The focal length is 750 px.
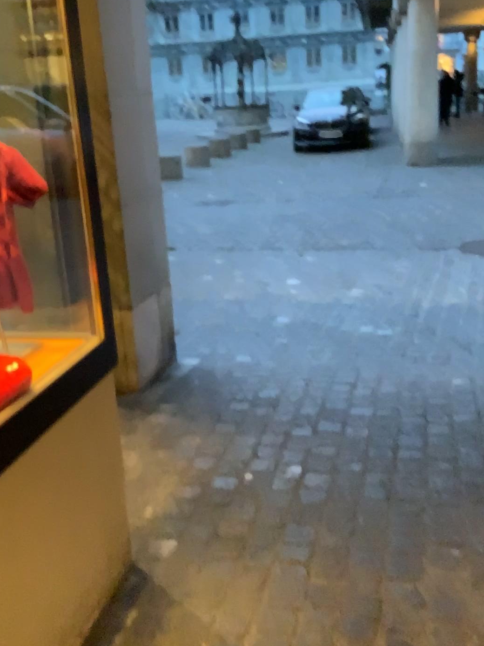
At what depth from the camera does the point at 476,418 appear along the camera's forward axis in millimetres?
2957

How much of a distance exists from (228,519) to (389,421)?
91 cm

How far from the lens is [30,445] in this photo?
1601mm

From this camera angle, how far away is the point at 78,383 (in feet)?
6.15

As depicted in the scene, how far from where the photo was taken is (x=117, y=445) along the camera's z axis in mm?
2083

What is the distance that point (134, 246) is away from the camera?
363 cm

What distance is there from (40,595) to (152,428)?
1345 millimetres

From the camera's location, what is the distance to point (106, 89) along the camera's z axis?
114 inches

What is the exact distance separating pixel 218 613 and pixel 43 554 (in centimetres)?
50

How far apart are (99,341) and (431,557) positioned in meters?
1.09

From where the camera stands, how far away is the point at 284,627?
1.87 meters

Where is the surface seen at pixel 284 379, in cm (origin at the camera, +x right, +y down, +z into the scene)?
(20, 26, 344)

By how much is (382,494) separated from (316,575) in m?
0.47

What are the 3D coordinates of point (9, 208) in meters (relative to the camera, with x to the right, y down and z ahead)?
(-0.61, -0.30, 1.96)

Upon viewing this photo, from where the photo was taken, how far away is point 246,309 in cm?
459

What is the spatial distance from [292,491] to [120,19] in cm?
195

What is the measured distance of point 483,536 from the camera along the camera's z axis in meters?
2.17

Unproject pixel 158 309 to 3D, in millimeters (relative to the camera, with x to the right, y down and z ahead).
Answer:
(-396, -64, 3574)
